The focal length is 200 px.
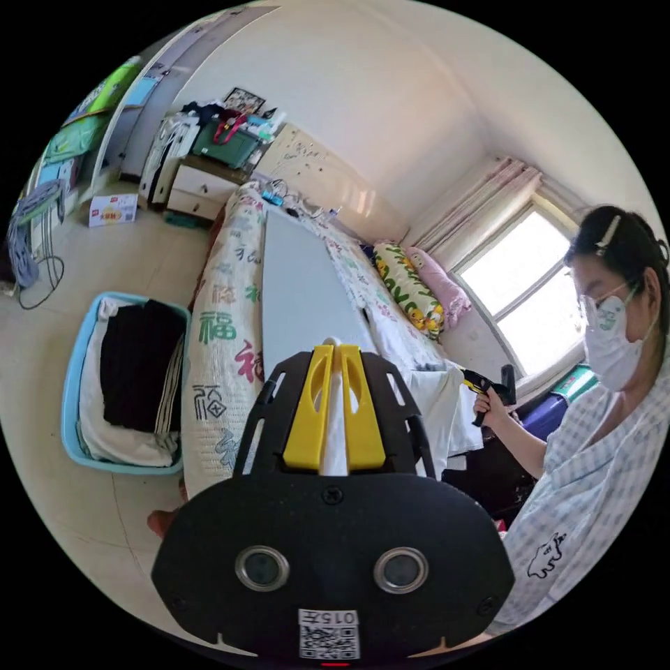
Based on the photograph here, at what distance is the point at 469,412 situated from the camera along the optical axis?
22.77 inches

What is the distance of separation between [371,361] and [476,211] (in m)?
2.372

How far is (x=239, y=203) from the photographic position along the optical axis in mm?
825

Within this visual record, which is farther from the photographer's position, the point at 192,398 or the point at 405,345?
the point at 405,345

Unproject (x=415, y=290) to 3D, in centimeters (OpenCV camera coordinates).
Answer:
(59.7, -38.6, 139.1)

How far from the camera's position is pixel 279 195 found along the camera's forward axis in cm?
111.3

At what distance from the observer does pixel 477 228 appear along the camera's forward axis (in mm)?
1461

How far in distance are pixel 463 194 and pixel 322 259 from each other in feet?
6.494

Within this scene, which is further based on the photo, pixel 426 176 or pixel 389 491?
pixel 426 176

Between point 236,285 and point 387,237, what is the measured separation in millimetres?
2156

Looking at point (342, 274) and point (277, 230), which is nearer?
point (277, 230)

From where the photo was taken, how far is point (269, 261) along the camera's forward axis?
638 millimetres

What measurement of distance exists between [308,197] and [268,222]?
2.711 feet

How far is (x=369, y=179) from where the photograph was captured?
5.017ft

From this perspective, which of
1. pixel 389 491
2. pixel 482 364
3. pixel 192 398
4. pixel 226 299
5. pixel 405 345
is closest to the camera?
pixel 389 491

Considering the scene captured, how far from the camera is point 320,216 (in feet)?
4.548

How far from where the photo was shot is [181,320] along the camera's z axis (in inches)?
19.05

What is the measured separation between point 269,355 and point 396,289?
1281 millimetres

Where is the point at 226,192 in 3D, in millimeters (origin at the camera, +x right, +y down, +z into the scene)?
(-722, -969, 936)

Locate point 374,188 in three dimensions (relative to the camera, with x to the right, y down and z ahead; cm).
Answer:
(38.2, -156.2, 161.7)

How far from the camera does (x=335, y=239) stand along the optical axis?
142.9 cm

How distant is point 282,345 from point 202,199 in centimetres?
130.1

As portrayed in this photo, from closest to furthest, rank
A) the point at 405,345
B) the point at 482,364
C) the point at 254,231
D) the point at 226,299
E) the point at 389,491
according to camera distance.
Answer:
1. the point at 389,491
2. the point at 226,299
3. the point at 254,231
4. the point at 405,345
5. the point at 482,364
